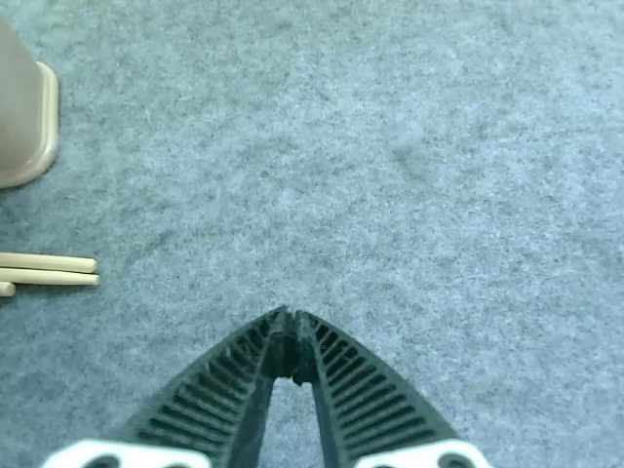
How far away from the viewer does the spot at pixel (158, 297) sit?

approximately 17.2 cm

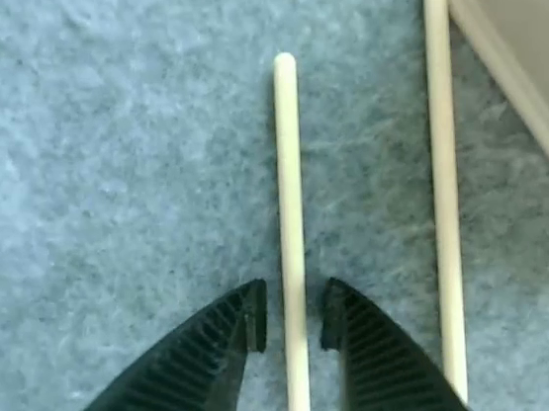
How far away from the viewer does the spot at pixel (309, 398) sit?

approximately 12.1 cm

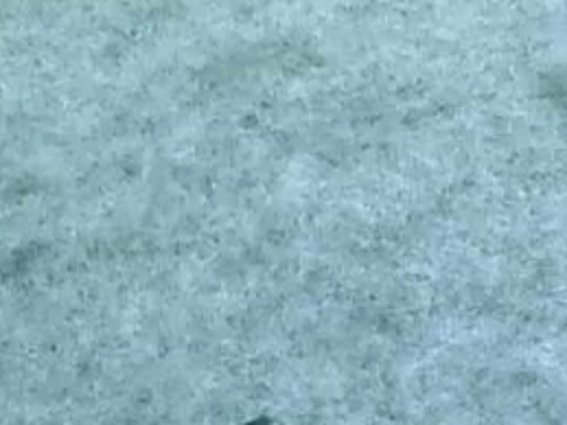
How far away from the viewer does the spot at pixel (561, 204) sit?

approximately 18.8 cm

